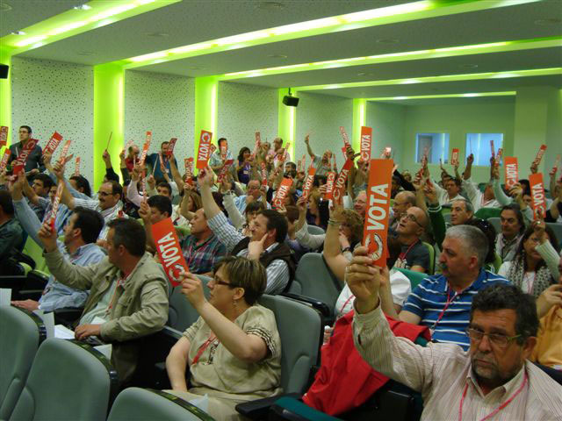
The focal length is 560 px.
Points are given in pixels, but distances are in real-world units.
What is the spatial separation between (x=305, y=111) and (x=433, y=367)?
14510 millimetres

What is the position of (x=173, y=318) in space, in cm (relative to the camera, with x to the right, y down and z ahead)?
(-60, 61, 313)

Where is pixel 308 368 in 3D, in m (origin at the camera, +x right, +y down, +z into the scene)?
(0.11, 0.63, 2.24)

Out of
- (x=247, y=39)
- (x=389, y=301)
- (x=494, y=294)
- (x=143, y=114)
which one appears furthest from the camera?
(x=143, y=114)

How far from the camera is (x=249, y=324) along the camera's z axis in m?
2.31

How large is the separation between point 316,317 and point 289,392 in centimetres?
32

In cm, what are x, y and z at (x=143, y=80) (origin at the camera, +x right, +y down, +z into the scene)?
(-301, -285, 1226)

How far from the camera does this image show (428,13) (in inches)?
267

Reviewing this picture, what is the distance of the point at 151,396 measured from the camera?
4.53ft

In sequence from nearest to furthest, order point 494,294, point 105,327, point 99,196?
1. point 494,294
2. point 105,327
3. point 99,196

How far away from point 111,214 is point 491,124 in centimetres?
1485

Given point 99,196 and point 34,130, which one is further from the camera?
point 34,130

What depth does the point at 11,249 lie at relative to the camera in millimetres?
4215

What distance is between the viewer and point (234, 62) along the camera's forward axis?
35.1 feet

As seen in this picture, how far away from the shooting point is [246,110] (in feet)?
46.9

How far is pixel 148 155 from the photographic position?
11633 mm

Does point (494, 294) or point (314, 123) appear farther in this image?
point (314, 123)

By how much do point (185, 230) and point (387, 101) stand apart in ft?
46.9

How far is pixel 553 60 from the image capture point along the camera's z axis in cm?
970

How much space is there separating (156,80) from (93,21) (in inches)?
167

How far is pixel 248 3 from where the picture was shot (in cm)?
644

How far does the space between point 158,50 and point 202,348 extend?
8.12 m

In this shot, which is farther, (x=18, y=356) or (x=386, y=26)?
(x=386, y=26)
